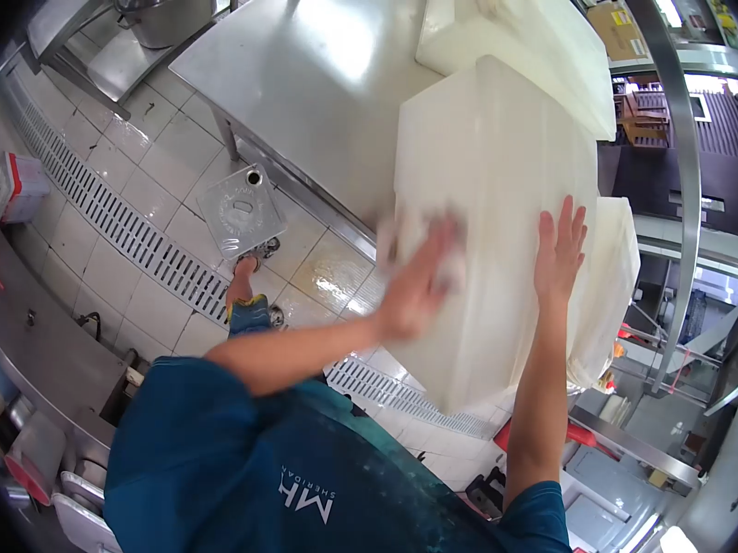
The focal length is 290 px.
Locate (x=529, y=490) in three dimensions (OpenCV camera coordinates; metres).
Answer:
(0.182, 0.252, 0.220)

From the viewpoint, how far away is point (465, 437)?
80.50 inches

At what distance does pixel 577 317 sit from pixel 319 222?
108.0cm

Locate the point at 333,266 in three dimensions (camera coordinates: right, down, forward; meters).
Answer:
(-0.165, -0.045, 1.325)

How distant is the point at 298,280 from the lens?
1.259 meters

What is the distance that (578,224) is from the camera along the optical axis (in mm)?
334

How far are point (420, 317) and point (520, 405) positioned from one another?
194 millimetres

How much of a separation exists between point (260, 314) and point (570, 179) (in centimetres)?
71.1

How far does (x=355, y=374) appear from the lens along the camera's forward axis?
59.52 inches

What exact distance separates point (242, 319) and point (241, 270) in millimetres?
449

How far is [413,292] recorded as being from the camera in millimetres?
316

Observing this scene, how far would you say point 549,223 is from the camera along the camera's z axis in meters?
0.302

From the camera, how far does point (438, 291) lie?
30.4cm

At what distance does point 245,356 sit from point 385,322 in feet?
0.561

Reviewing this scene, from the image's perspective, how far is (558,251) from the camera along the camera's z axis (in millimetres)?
303

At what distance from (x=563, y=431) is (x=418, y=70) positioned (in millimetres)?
631

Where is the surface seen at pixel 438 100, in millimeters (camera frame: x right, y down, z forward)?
(91, -238, 322)

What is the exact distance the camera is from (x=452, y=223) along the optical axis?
300mm
